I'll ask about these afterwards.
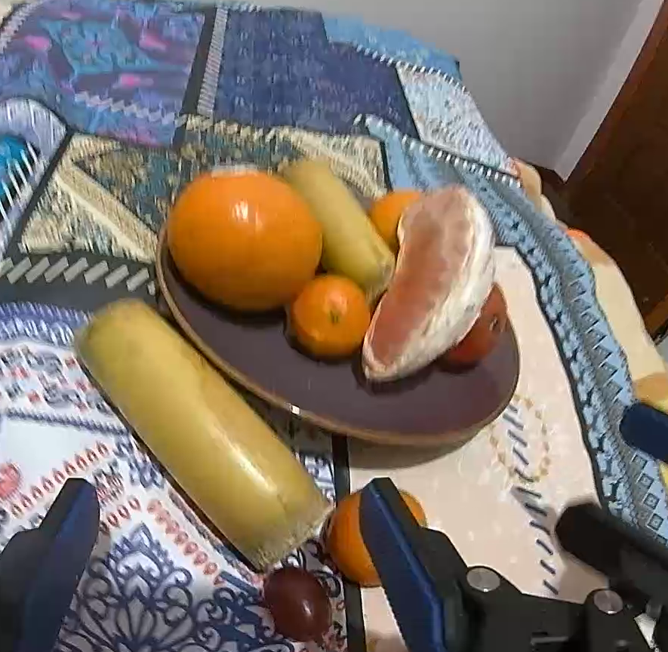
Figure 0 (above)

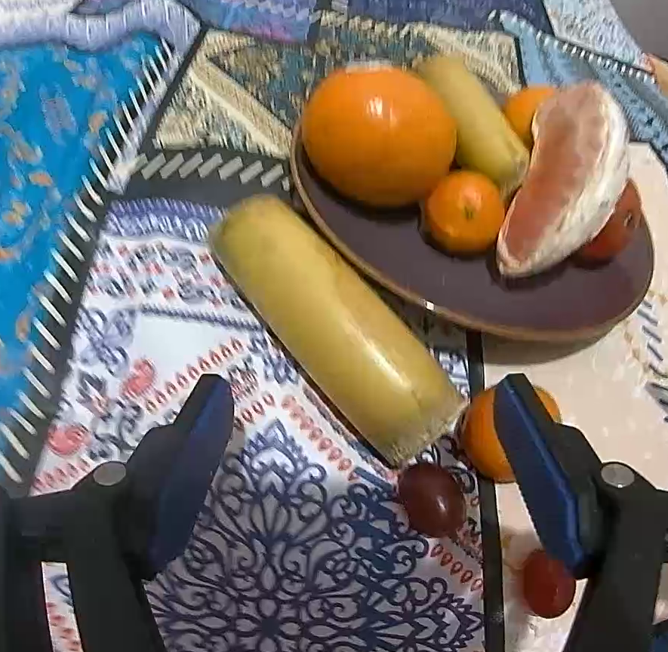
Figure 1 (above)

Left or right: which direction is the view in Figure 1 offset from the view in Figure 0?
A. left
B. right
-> A
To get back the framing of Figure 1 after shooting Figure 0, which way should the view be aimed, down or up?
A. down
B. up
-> A
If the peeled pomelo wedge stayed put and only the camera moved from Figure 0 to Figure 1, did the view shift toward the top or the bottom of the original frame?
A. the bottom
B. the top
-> A
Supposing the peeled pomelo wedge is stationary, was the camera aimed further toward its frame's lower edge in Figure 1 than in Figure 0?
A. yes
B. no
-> A
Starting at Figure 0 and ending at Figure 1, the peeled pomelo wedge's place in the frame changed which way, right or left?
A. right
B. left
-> A
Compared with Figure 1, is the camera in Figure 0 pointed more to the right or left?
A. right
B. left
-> A
